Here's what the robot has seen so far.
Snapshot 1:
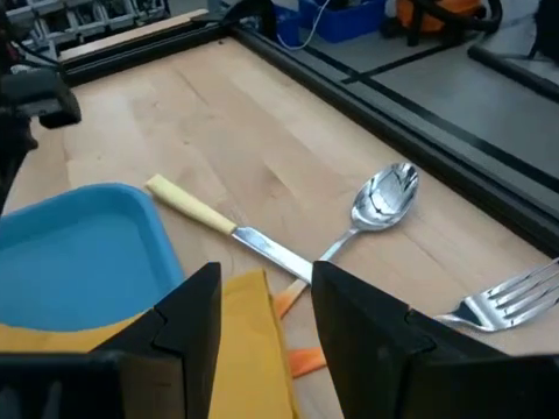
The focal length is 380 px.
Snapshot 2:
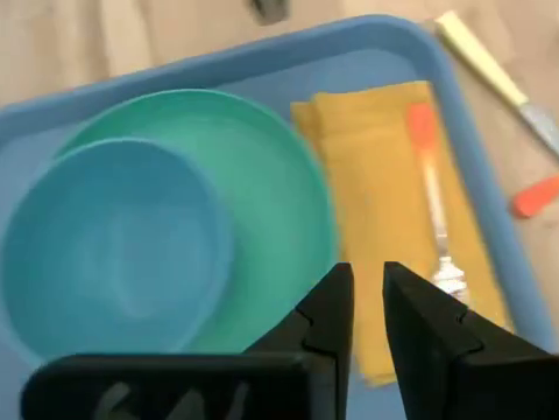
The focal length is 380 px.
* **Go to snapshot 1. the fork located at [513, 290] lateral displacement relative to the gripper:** 17 cm to the right
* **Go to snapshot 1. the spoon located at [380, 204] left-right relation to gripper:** right
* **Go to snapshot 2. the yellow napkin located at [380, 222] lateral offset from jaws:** 3 cm to the right
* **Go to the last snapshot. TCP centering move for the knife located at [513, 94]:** 15 cm to the right, 4 cm up
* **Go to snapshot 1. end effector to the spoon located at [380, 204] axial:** 18 cm
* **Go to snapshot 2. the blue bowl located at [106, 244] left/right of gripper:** left
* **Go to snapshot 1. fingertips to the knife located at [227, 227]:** 20 cm
